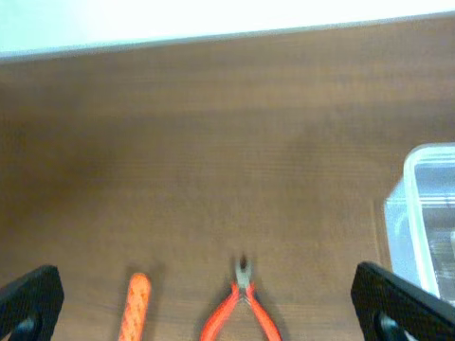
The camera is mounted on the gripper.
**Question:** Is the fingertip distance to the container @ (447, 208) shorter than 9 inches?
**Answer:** no

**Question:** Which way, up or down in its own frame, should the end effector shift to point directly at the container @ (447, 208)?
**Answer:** down

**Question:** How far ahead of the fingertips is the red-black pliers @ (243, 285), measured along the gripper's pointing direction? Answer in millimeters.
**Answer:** 161

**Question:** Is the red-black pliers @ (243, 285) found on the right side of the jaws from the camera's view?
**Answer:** yes

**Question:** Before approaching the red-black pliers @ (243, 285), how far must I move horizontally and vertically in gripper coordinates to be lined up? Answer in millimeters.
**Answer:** 34 right and 172 down

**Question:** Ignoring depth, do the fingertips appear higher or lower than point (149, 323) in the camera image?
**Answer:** higher

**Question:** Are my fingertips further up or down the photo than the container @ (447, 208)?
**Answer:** down

